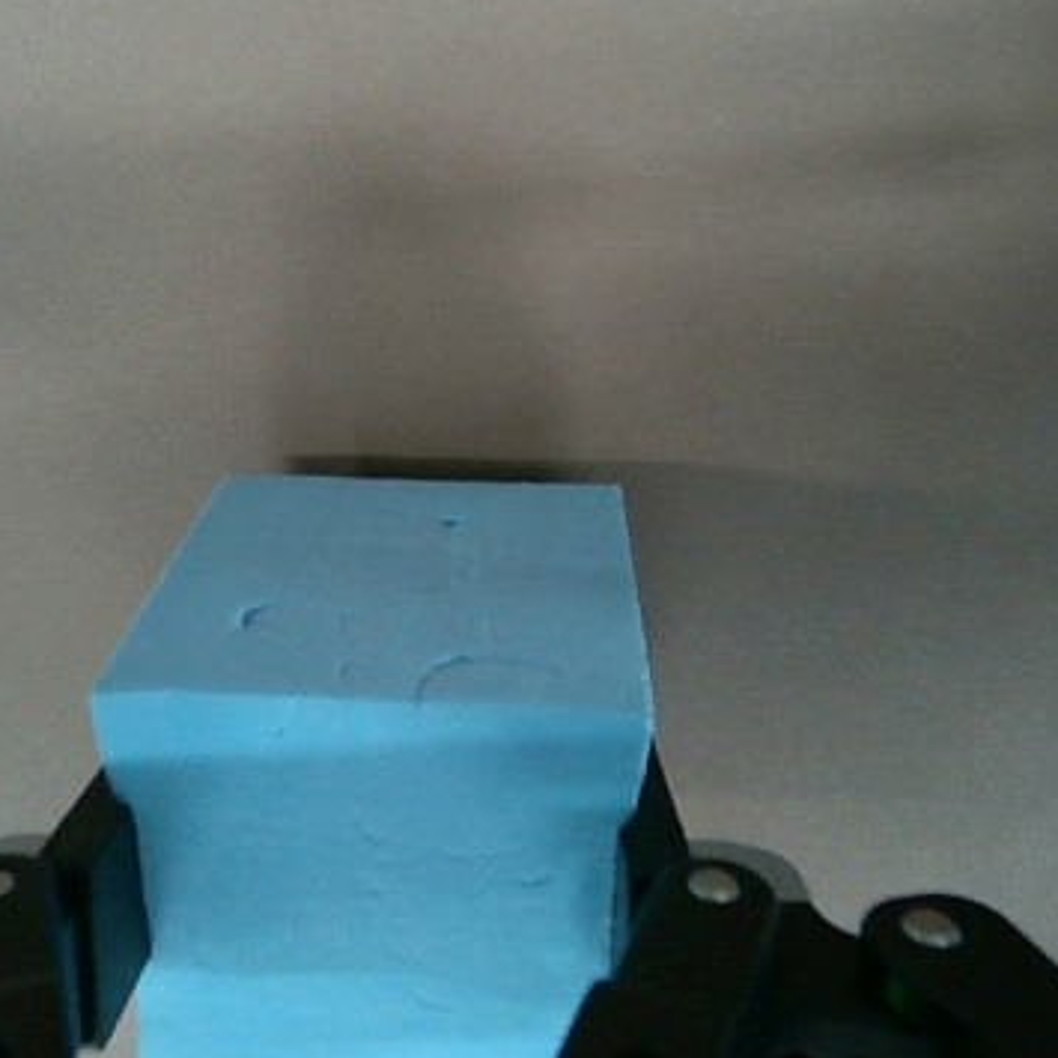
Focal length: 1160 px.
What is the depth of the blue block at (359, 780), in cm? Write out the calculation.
True size ≈ 6.0 cm
Opposite edges: (114, 780), (639, 780)
Size in pixels = 639 - 114 = 525 px
Depth = focal length · true size / size in pixels = 1160 · 6.0 / 525 = 13.3 cm
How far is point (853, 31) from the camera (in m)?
0.161
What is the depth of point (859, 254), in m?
0.172
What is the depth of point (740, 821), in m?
0.211
